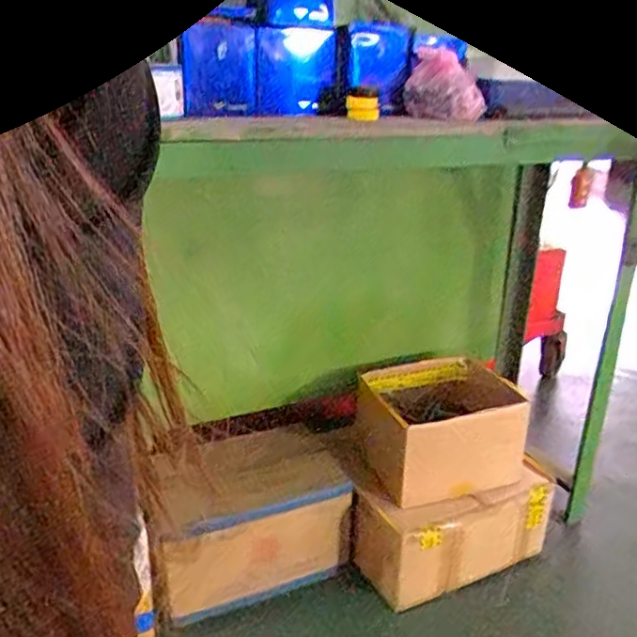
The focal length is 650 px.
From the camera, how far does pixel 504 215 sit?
145.6 cm

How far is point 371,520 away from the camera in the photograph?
1.339 meters

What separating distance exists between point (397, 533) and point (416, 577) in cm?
9.2

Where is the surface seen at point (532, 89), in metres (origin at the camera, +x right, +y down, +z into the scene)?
(0.294, -0.314, 0.896)

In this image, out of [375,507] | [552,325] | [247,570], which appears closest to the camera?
[375,507]

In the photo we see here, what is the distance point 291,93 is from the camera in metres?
1.209

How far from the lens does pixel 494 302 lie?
5.107ft

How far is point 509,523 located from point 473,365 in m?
0.372

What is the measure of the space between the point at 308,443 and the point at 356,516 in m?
0.208

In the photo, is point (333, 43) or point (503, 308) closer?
point (333, 43)

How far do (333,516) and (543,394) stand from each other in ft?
3.418

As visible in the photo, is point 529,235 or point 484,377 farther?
point 484,377

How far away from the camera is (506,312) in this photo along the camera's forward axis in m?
1.577

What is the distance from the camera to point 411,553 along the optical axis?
127.5 centimetres

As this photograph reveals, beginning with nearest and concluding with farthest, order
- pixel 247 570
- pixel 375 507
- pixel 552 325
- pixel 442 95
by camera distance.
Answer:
1. pixel 442 95
2. pixel 375 507
3. pixel 247 570
4. pixel 552 325

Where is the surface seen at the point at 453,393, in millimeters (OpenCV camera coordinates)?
(336, 186, 1624)

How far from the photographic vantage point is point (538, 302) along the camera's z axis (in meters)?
1.965

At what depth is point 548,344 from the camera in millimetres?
2028

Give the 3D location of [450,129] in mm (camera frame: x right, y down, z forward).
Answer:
(219, -314, 1082)

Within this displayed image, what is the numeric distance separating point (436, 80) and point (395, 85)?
7.4cm

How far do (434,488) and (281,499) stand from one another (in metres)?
0.353

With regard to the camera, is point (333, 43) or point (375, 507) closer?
point (333, 43)

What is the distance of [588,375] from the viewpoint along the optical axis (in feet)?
7.850
